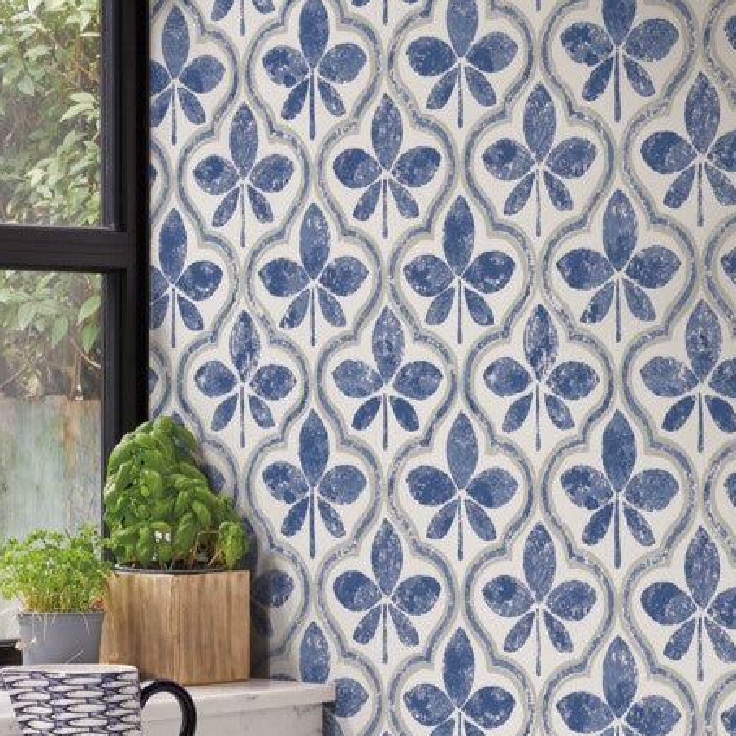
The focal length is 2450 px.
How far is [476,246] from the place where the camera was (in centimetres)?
290

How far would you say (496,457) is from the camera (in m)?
2.88

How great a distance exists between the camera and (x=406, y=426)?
2.96m

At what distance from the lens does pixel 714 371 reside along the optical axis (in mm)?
2701

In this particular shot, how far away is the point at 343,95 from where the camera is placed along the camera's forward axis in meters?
3.03

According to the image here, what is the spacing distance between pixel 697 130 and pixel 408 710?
0.78m

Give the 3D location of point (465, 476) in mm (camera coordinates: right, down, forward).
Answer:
(115, 129, 2902)

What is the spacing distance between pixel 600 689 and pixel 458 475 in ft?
1.03

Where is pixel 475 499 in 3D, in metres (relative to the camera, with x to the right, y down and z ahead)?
(0.13, 0.16, 2.89)

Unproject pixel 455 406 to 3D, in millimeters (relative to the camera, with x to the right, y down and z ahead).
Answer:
(104, 46, 2911)

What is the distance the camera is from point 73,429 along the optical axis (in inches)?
125

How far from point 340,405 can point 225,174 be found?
353mm

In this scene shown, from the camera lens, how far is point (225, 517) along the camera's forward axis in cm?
309

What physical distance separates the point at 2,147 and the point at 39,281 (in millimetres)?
176

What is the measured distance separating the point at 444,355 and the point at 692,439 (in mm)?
353

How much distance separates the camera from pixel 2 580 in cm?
297

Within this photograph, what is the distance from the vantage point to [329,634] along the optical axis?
3.02 m

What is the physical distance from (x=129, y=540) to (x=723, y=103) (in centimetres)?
91
